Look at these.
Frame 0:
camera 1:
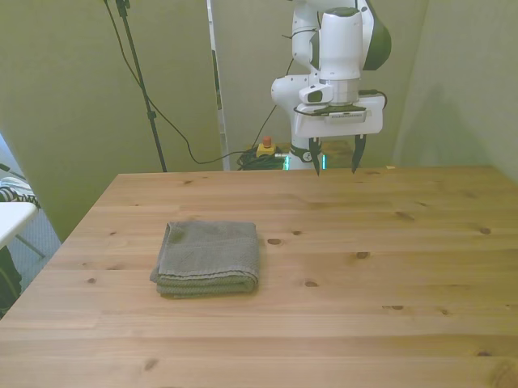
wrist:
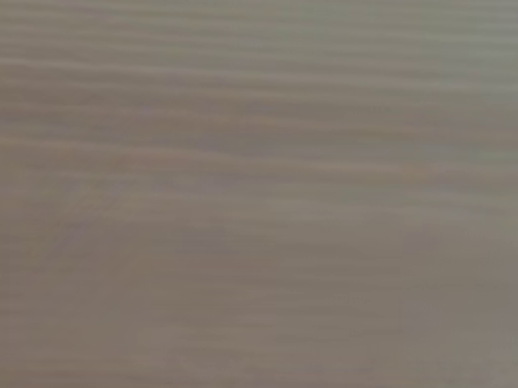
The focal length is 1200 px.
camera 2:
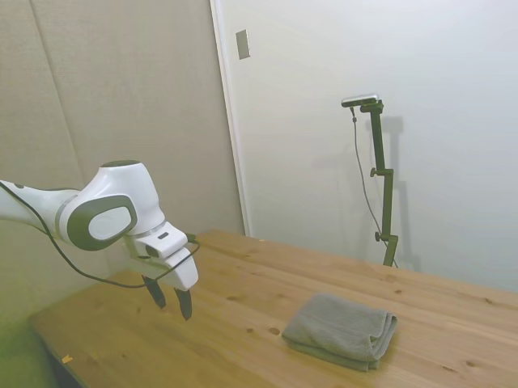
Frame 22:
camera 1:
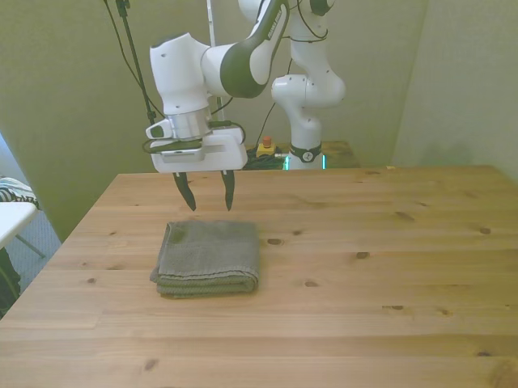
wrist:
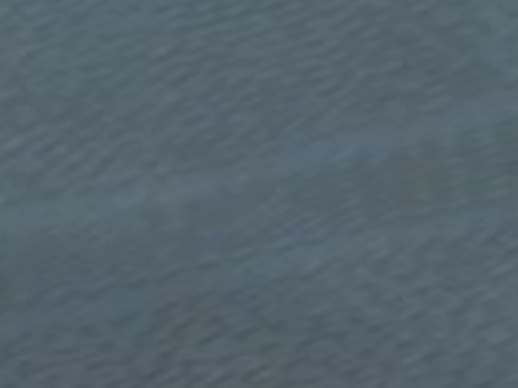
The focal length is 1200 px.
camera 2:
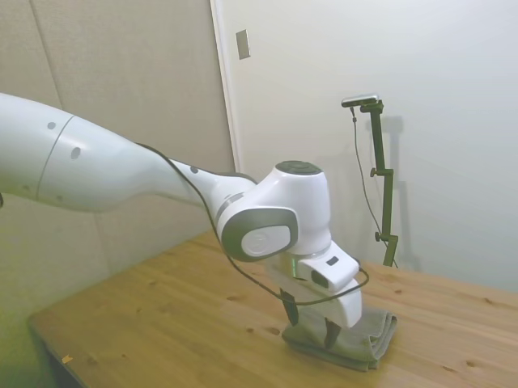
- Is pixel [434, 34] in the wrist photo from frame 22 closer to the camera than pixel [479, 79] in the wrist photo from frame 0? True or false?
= true
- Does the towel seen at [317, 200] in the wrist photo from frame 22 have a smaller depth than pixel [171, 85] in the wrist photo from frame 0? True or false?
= true
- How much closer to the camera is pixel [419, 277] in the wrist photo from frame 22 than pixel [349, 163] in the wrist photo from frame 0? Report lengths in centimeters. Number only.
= 4.3
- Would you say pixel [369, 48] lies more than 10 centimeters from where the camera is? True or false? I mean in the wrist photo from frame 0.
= true
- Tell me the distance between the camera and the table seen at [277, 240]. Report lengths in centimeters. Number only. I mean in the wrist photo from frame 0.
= 25.2
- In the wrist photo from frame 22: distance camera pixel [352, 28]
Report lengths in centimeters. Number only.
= 22.1
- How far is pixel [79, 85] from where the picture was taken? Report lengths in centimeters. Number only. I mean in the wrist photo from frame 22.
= 22.6
